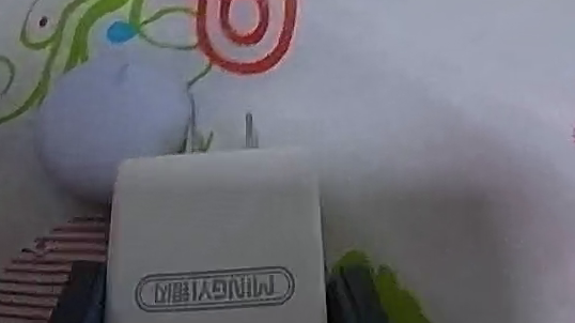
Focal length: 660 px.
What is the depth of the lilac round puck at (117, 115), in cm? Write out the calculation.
True size ≈ 4.0 cm
Opposite edges: (46, 169), (175, 72)
Size in pixels = √((175 - 46)² + (169 - 72)²) = 161 px
Depth = focal length · true size / size in pixels = 660 · 4.0 / 161 = 16.4 cm
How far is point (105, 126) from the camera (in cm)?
15.3
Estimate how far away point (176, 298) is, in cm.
10.9
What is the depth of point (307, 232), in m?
0.11
